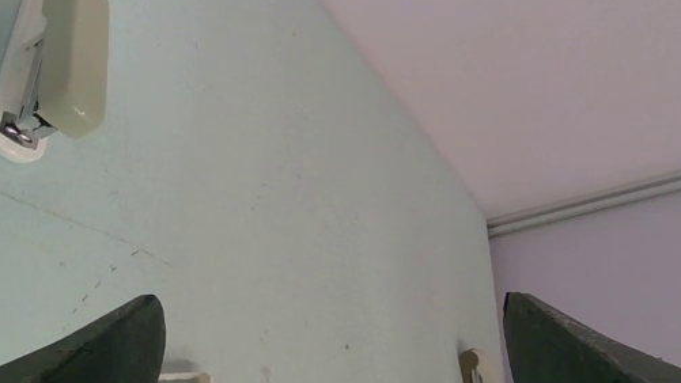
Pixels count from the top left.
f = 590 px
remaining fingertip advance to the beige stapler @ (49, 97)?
In the gripper's forward direction, the gap from the tips to the beige stapler @ (49, 97) measures 5.3 in.

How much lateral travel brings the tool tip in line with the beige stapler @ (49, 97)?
The arm's lateral step to align the jaws with the beige stapler @ (49, 97) is 5.1 in to the left.

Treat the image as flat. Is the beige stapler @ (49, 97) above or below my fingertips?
The beige stapler @ (49, 97) appears above the fingertips in the image.

